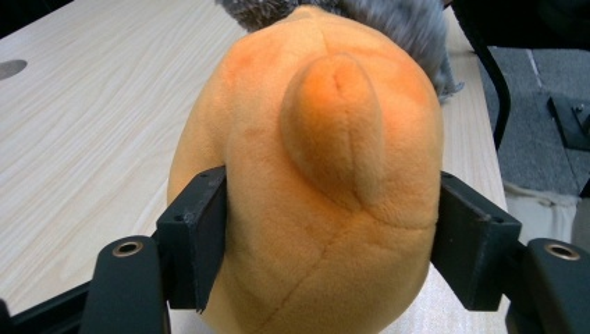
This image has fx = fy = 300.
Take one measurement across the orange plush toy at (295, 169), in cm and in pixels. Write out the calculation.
True size ≈ 8.7 cm
Opposite edges: (171, 169), (439, 169)
Apparent size = 439 - 171 = 268 px
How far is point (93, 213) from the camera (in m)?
0.207
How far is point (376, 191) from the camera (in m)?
0.072
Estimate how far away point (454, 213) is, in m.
0.078
